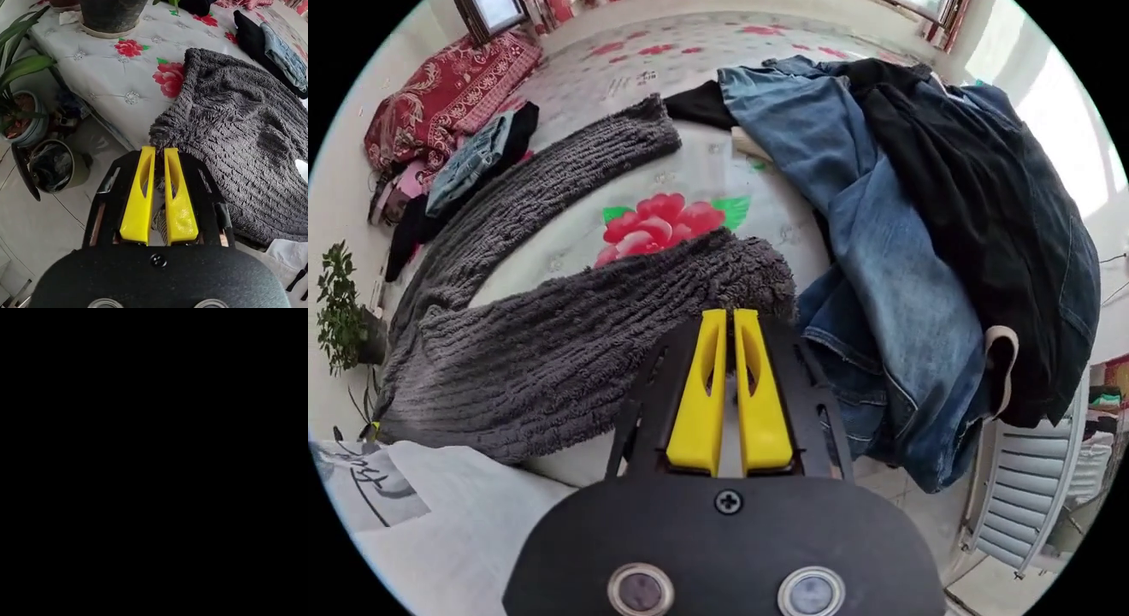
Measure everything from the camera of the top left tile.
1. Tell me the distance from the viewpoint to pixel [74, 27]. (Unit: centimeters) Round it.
29 centimeters
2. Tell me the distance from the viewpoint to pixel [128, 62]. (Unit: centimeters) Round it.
31 centimeters
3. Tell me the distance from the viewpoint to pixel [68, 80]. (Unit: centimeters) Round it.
34 centimeters
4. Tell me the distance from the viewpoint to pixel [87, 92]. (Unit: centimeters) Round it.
32 centimeters
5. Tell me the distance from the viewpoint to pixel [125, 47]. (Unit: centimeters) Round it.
31 centimeters
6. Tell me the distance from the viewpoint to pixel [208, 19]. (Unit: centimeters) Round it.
41 centimeters
